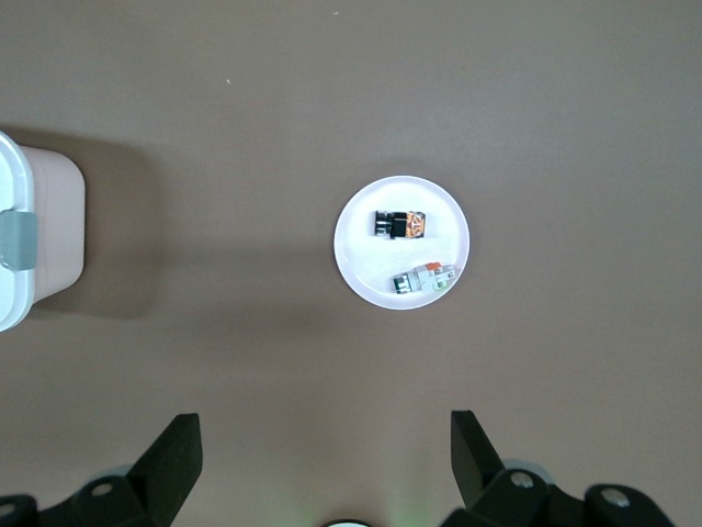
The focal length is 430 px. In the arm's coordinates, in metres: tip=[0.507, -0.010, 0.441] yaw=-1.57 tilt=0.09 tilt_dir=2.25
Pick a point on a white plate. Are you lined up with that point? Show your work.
White plate: at (369, 258)
Going straight down, the gripper lands at: (364, 254)
Gap right in the picture ~ 0.007 m
Gap up in the picture ~ -0.006 m
Picture right, in the arm's axes = (cos(yaw), sin(yaw)) = (cos(-1.57), sin(-1.57)) = (0.001, -1.000)
Picture up, in the arm's axes = (-sin(yaw), cos(yaw)) = (1.000, 0.001)
Move = gap right * picture right + gap up * picture up = 0.007 * (0.001, -1.000) + (-0.006) * (1.000, 0.001) = (-0.006, -0.007) m
New position = tip + move = (0.507, -0.010) + (-0.006, -0.007) = (0.501, -0.017) m
Length of the move = sqrt((-0.006)**2 + (-0.007)**2) = 0.009 m
Lined up (within 0.02 m)? 0.009 < 0.02, so yes
